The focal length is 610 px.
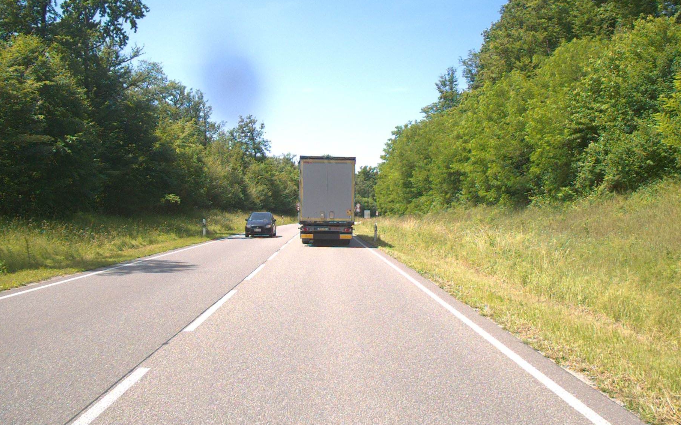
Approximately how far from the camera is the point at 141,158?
3815 centimetres

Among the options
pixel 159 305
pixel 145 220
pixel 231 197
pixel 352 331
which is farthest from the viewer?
pixel 231 197

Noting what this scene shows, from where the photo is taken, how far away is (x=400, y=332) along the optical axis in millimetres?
7831

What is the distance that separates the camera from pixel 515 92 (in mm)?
31269

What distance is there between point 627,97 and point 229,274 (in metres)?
15.1

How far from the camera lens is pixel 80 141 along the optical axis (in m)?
28.7

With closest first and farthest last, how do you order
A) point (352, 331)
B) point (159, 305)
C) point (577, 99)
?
1. point (352, 331)
2. point (159, 305)
3. point (577, 99)

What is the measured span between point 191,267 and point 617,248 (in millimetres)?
10934

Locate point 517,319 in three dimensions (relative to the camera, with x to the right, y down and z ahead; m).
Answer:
(2.57, 1.48, 8.76)

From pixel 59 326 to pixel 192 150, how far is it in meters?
46.6

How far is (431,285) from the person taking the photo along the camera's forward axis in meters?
13.1

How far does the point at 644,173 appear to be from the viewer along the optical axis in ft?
65.0

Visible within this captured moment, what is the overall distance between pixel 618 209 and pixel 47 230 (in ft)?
71.0

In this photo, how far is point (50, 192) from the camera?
2703 cm

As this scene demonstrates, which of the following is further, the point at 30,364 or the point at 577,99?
the point at 577,99

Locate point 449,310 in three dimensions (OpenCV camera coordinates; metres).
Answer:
(1.72, 1.48, 9.59)

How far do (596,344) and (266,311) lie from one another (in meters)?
4.66

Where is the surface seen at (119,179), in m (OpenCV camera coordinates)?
(-15.30, -2.16, 42.04)

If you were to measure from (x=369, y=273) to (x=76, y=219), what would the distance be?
2127 cm

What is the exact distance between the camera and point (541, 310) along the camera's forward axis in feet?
31.6

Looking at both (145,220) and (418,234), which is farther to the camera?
(145,220)

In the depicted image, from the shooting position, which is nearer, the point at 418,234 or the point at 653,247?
the point at 653,247

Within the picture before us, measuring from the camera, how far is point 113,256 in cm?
2035
